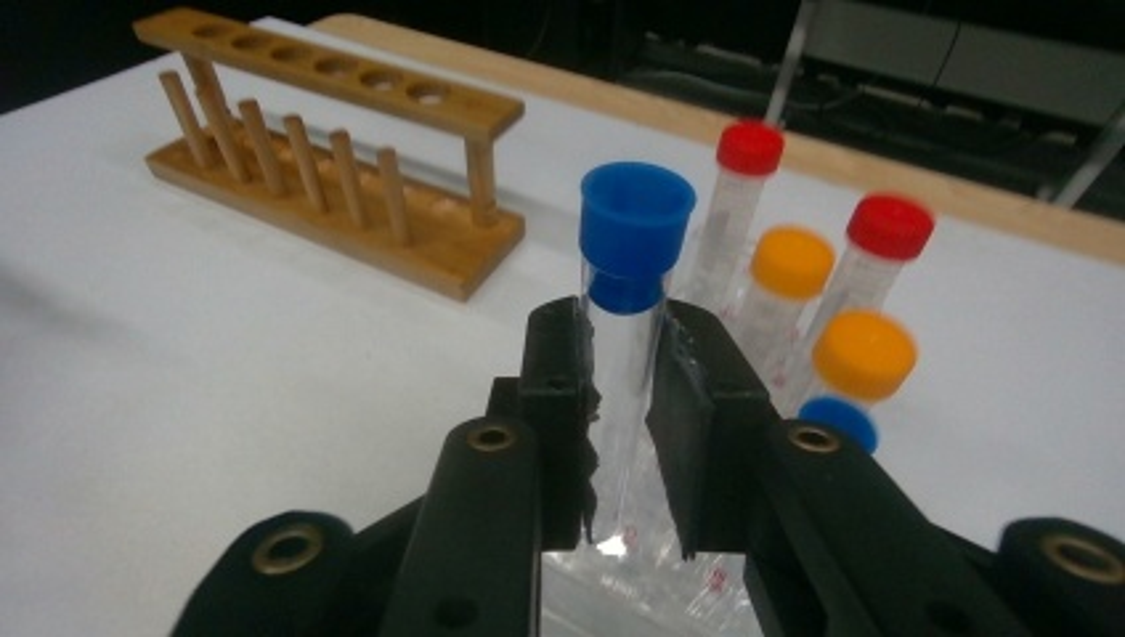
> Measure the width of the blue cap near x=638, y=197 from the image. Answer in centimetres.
1.1 cm
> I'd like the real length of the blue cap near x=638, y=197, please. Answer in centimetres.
1.9 cm
